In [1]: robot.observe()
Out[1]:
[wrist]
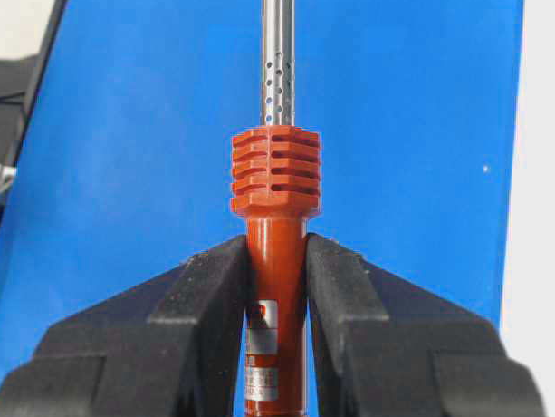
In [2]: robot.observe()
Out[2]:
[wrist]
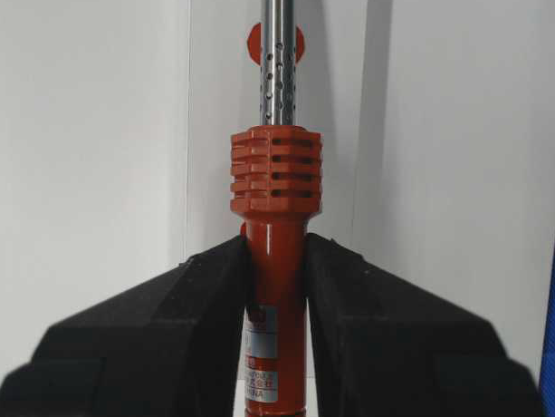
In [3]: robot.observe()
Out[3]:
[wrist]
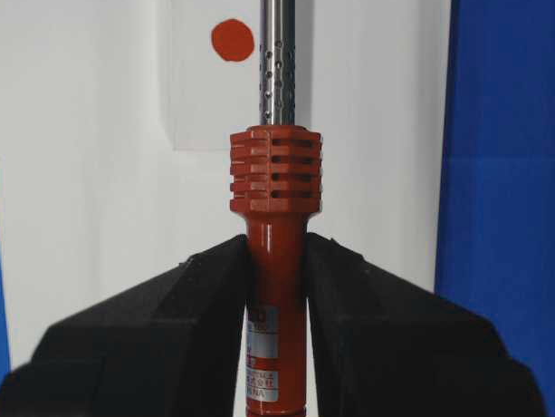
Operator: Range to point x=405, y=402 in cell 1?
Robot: ~6.9 centimetres.
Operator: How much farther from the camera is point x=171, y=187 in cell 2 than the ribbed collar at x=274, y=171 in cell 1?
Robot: 6.3 centimetres.
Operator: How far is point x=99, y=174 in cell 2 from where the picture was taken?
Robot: ~21.0 centimetres.
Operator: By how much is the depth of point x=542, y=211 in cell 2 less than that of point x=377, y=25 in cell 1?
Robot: 11.1 centimetres.
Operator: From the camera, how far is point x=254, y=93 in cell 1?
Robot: ~33.0 centimetres.
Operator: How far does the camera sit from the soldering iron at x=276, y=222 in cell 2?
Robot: ~15.0 centimetres.
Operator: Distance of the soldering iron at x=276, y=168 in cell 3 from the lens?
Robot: ~14.6 centimetres.
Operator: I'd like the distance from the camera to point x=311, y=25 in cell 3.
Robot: ~29.6 centimetres.
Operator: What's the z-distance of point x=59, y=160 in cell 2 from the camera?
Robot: ~20.8 centimetres.
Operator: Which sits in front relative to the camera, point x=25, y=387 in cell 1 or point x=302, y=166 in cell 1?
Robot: Point x=25, y=387 in cell 1.
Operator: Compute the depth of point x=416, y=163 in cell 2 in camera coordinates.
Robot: ~22.0 centimetres.
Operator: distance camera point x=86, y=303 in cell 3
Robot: ~30.5 centimetres.
